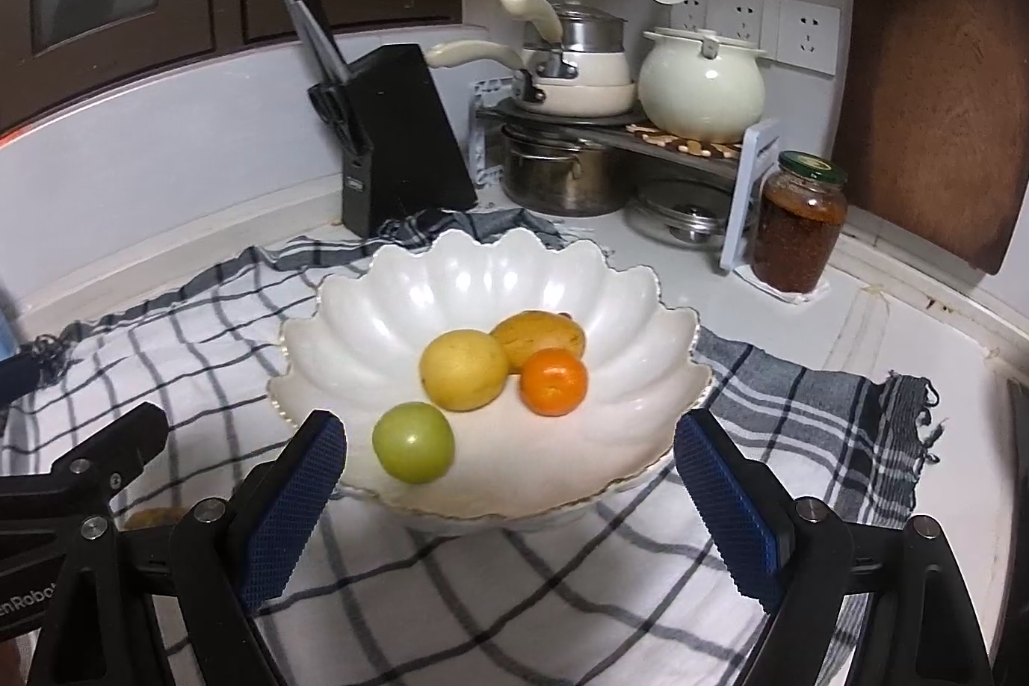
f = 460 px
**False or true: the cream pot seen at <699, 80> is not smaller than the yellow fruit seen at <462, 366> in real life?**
True

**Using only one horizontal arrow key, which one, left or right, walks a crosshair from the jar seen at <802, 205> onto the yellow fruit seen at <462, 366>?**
Left

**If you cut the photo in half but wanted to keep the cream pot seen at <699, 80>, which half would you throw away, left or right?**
Left

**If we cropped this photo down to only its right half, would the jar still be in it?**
Yes

